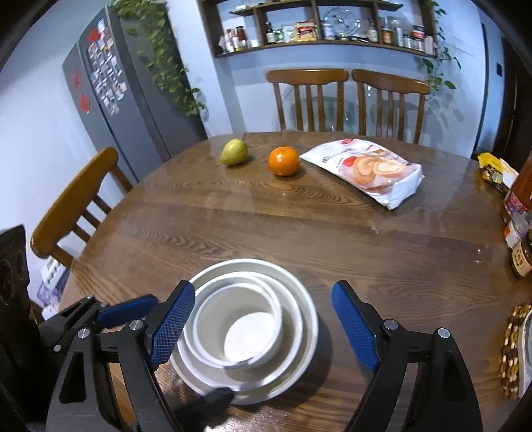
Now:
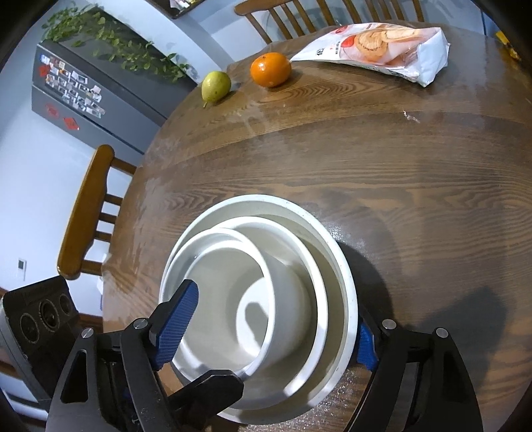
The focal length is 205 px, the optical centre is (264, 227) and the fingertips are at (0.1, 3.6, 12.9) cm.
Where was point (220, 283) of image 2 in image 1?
[224, 311]
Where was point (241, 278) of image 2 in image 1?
[238, 310]
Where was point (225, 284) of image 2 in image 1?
[227, 311]
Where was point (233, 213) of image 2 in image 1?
[247, 269]
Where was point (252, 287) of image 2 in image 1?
[243, 320]
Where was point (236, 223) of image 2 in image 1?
[252, 276]
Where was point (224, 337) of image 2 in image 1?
[215, 347]
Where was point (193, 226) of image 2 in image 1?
[214, 269]
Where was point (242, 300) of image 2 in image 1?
[233, 325]
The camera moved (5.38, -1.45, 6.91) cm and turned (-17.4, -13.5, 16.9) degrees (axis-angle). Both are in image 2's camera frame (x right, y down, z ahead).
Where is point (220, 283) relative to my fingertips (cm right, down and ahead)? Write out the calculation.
Match in image 1: (224, 311)
Lens distortion: small
Corrected for the turn = (224, 311) rotated by (17.4, 13.5, -16.9) degrees = (289, 245)
Parallax in x = 289 - 220 = 69 px
Pixels from centre = 289 - 264 = 25 px
Depth = (focal length · move right - pixels from centre · move ahead) / parallax = (205 · 5.38 - 25 · 6.91) / 69 = (1102.9 - 172.75) / 69 = 930.15 / 69 = 13.5 cm
Right of the camera ≈ -3.0 cm
Down from the camera ≈ 3.8 cm
From the fingertips = (right, down, depth) - fingertips = (-3.0, 3.8, 13.5) - (0.1, 3.6, 12.9) = (-3.1, 0.2, 0.6) cm
Would the fingertips close on that exact spot? maybe
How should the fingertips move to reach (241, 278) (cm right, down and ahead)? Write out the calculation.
Match in image 1: (238, 310)
Lens distortion: small
Corrected for the turn = (238, 310) rotated by (17.4, 13.5, -16.9) degrees = (301, 241)
Parallax in x = 301 - 241 = 60 px
Pixels from centre = 301 - 264 = 37 px
Depth = (focal length · move right - pixels from centre · move ahead) / parallax = (205 · 5.38 - 37 · 6.91) / 60 = (1102.9 - 255.67) / 60 = 847.23 / 60 = 14.1 cm
Right of the camera = (x - centre x) · depth / focal length = (241 - 264) · 14.1 / 205 = -1.6 cm
Down from the camera = (y - centre y) · depth / focal length = (278 - 227) · 14.1 / 205 = 3.5 cm
From the fingertips = (right, down, depth) - fingertips = (-1.6, 3.5, 14.1) - (0.1, 3.6, 12.9) = (-1.7, -0.1, 1.2) cm
Would the fingertips close on that exact spot? maybe
